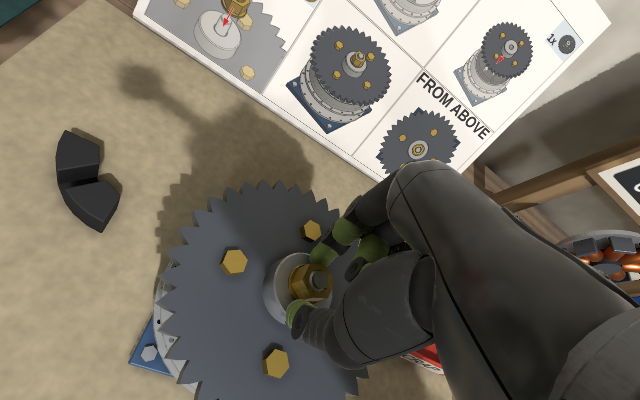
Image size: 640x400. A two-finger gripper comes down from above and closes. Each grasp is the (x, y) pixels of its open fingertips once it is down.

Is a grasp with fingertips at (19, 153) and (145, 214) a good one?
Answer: Yes

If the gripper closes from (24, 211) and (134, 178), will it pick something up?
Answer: Yes

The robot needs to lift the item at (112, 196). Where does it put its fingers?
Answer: [[41, 196], [118, 179]]

